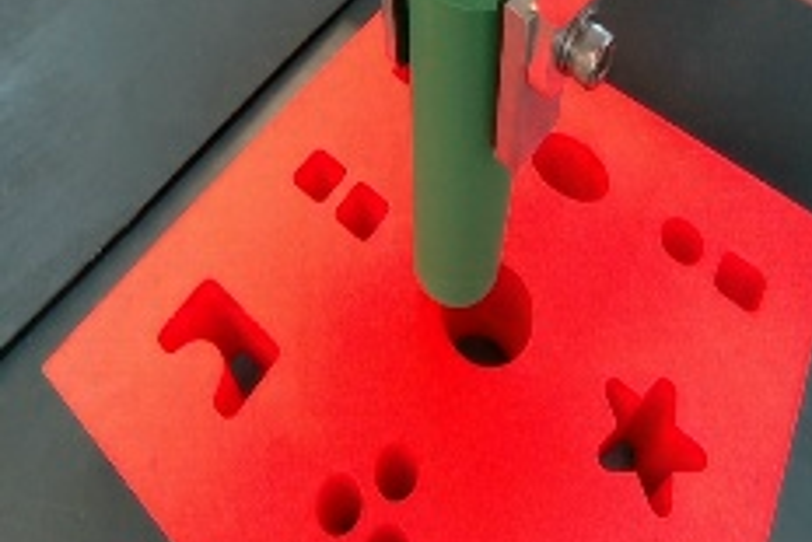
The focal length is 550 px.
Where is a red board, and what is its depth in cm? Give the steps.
Position in the image: (596, 449)
Edge pixels: (120, 284), (787, 444)
Size in pixels = √((787 − 120)² + (444 − 284)²) = 686 px
True size ≈ 24.9 cm
Depth = focal length × true size / size in pixels = 550 × 24.9 / 686 = 20.0 cm
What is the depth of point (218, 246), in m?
0.219
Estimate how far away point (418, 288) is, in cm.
21.3
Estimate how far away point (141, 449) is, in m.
0.181
